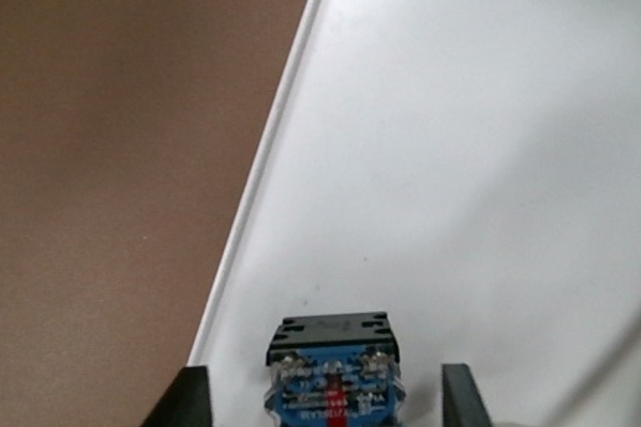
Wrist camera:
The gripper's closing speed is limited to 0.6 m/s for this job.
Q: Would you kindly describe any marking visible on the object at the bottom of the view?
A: It has a red patch with small, pale lettering that is hard to read.
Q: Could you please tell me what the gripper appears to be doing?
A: It seems to be positioned around a small object, perhaps to pick it up or put it down.
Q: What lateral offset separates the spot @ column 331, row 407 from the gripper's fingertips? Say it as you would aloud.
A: right three millimetres
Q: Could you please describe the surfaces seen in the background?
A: There is a smooth white surface with a pale raised edge, next to a plain brown area.
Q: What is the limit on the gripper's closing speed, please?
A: 0.6 m/s
